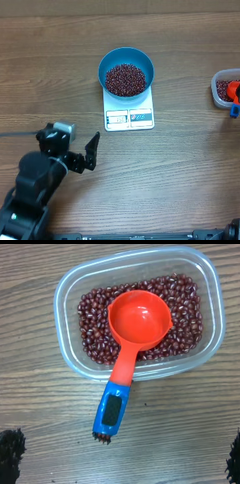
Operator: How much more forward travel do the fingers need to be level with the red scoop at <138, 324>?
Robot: 16.4 centimeters
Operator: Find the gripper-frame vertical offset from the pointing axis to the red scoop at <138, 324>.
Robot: up: 1.1 centimeters
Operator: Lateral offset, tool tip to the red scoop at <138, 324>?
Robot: right: 0.9 centimeters
